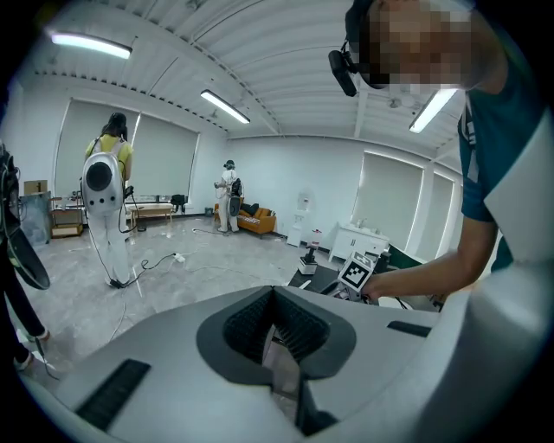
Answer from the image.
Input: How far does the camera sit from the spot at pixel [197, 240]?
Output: 2298 millimetres
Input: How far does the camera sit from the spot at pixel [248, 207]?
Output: 3740 millimetres
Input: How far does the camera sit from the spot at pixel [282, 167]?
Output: 3353 millimetres
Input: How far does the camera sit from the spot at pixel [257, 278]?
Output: 1664 millimetres
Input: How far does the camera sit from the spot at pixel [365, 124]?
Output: 1984 millimetres
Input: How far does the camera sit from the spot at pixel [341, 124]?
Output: 2279 millimetres
